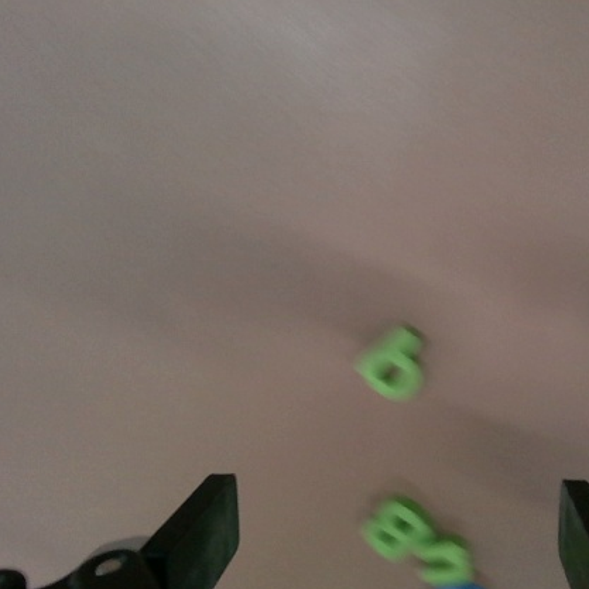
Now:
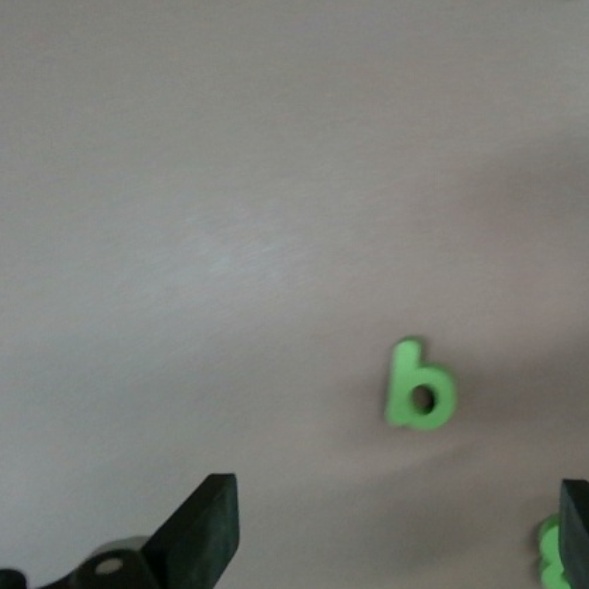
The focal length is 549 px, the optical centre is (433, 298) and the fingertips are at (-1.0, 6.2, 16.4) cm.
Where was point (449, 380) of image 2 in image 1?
[420, 377]
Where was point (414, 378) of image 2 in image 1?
[393, 356]
